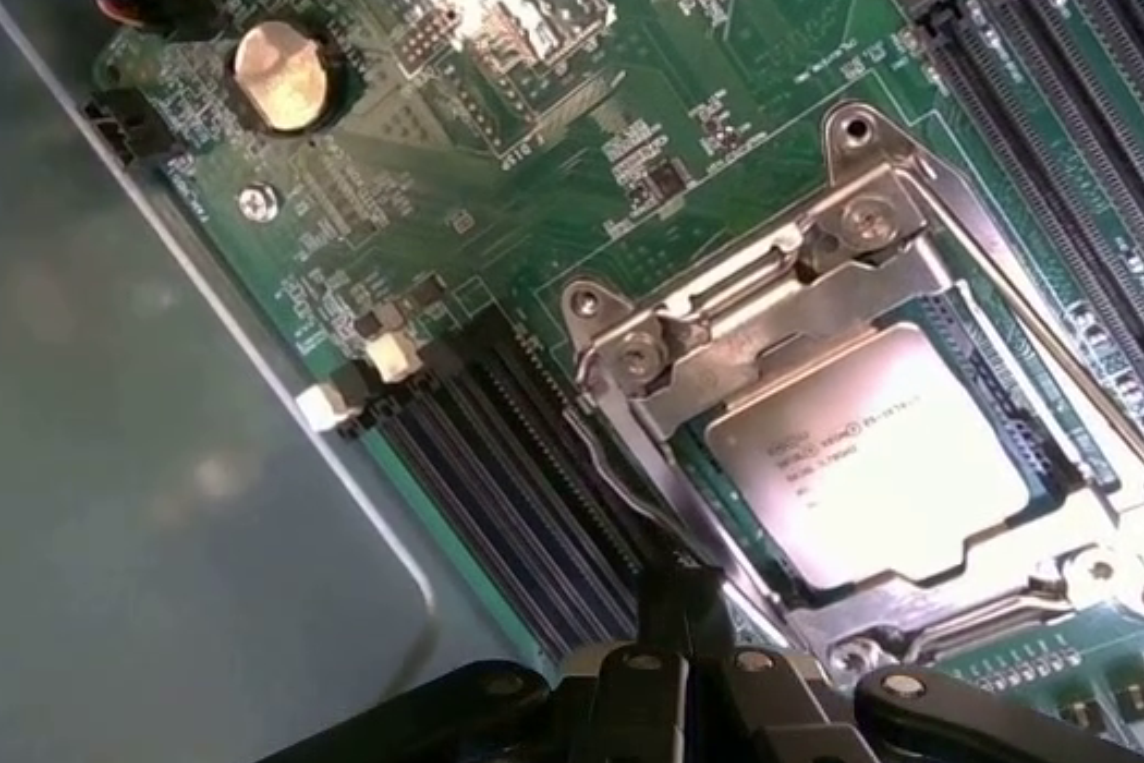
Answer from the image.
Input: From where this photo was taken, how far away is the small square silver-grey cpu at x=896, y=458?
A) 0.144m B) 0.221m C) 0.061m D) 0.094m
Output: A
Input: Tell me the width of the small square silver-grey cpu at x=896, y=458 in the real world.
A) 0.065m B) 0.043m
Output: B
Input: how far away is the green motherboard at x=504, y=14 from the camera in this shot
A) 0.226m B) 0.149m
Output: B
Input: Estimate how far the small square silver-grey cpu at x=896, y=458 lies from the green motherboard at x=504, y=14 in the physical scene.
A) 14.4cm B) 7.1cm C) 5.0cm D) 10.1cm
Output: D
